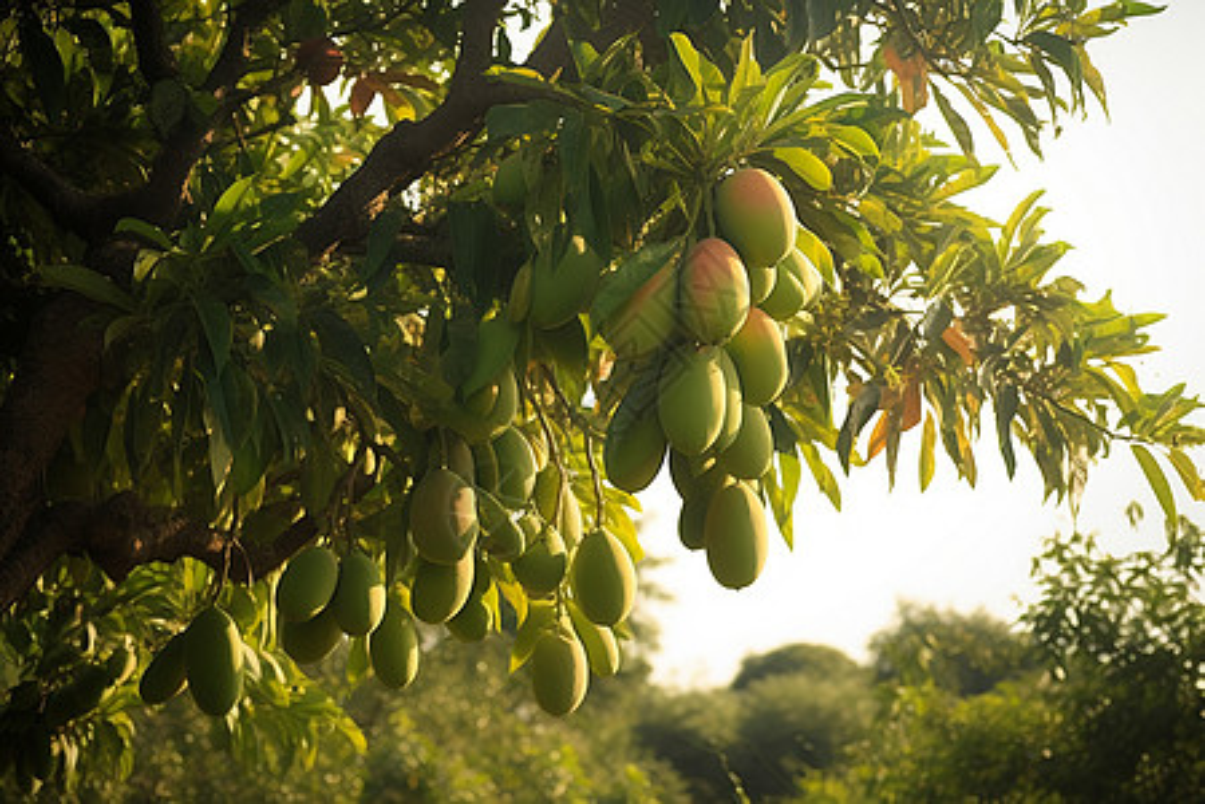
Measure the width of the green mango at pixel column 215, row 663 from the image. Answer in centimeters. Answer in a sentence.
The estimated width of the green mango at pixel column 215, row 663 is 6cm.
Determine the length of the green mango at pixel column 215, row 663. Answer in centimeters. Answer in a sentence.
Along its longest axis, the green mango at pixel column 215, row 663 measures 12cm.
how long is the mango fruit at pixel column 692, row 400 actually, not in the image
Answer in centimeters. Answer in a sentence.
Measured along its longest side, the mango fruit at pixel column 692, row 400 is about 9cm.
